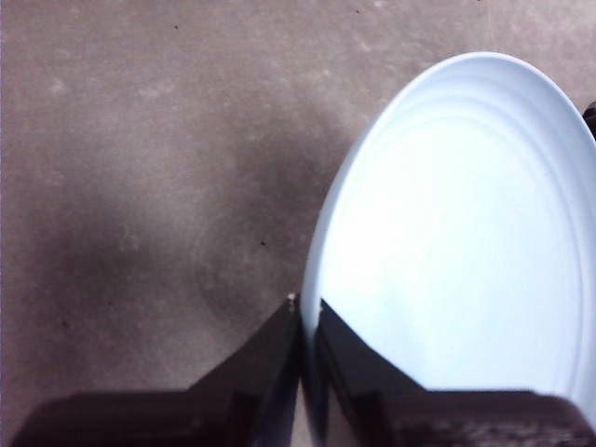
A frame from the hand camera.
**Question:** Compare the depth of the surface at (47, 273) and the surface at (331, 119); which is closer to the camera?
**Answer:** Between the surface at (331, 119) and the surface at (47, 273), the nearer to the camera turns out to be the surface at (47, 273).

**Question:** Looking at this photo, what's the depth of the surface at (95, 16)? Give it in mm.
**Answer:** As far as I can tell, the surface at (95, 16) is 402 millimeters from the camera.

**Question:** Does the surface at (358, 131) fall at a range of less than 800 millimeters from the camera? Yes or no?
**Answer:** Yes

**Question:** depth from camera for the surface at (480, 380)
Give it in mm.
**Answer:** The camera is separated from the surface at (480, 380) by 182 millimeters.

